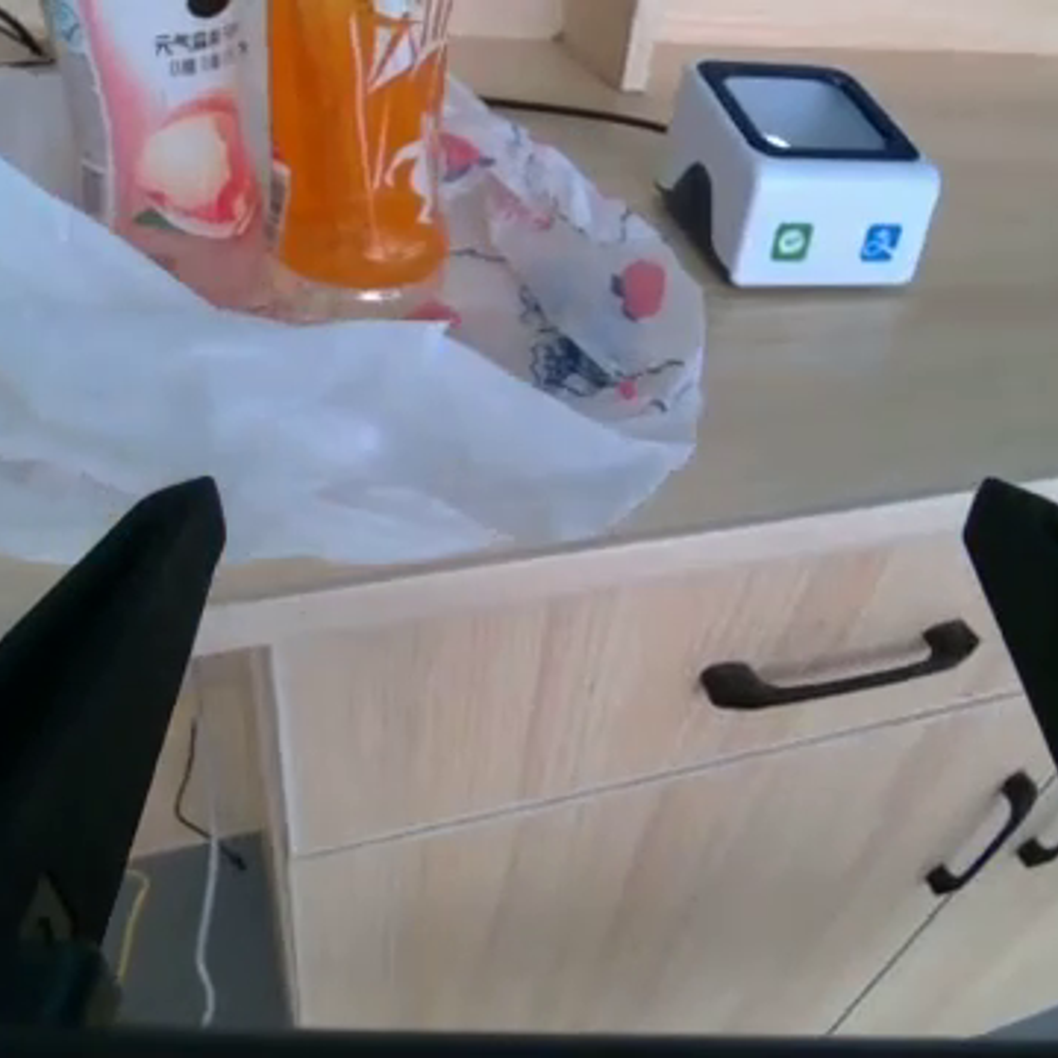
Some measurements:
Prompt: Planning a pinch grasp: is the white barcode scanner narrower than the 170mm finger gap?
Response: yep

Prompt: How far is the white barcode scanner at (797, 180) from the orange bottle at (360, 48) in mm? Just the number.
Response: 196

